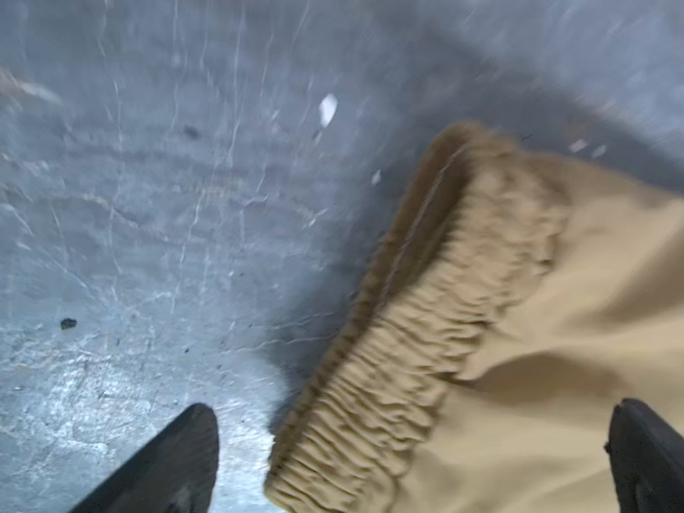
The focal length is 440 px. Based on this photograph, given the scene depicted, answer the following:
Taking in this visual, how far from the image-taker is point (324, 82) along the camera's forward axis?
0.177 meters

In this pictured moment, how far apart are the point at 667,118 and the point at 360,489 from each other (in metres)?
0.231

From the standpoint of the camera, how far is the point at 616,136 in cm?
20.9

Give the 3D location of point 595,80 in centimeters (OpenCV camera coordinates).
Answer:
(13.1, -8.4, 19.9)

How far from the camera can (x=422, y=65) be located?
0.182 m

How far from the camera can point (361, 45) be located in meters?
0.176

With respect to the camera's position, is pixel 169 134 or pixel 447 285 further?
pixel 169 134

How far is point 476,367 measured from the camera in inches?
6.72

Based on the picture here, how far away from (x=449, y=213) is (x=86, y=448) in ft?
0.520

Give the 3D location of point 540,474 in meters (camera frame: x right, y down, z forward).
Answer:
(0.086, 0.085, 0.190)

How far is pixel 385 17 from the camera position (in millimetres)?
175

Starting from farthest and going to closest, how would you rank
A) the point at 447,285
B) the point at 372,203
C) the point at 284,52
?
the point at 372,203
the point at 284,52
the point at 447,285

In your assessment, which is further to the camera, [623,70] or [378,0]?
[623,70]

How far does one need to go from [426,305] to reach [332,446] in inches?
2.25

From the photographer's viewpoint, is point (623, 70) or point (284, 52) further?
point (623, 70)

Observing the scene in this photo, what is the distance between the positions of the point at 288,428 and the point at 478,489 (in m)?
0.079

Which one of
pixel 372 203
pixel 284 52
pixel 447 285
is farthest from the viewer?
pixel 372 203

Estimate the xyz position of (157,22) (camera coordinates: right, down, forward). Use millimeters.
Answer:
(-65, -80, 162)

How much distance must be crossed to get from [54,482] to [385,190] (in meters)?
0.159

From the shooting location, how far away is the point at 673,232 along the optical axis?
0.569 ft

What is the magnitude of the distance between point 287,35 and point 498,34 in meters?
0.096

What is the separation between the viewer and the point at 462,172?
0.150 meters

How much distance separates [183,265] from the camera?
0.608ft
